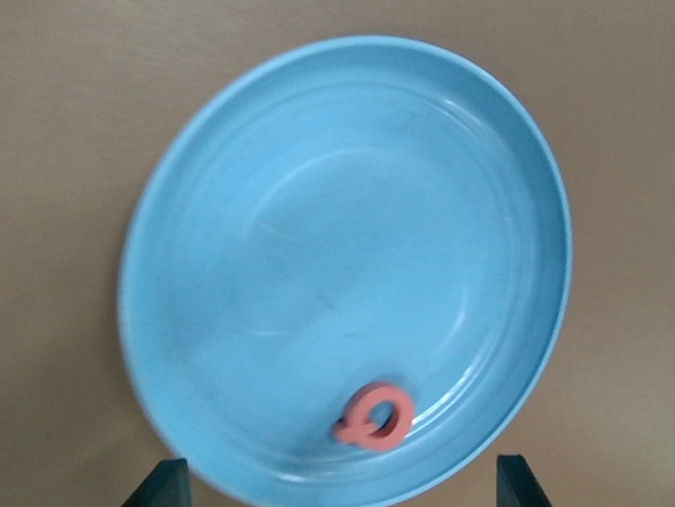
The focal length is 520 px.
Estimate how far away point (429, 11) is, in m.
0.22
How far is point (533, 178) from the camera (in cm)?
23.8
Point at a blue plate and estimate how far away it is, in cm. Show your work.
Pixel: (283, 221)
Edge pixels: (172, 449), (518, 103)
Span in the image = sqrt((518 - 172)^2 + (449 - 103)^2) = 489 px
Real span: about 19.2 cm
Distance = focal length * real span / span in the image = 520 * 19.2 / 489 = 20.4 cm
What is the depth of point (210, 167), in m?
0.19
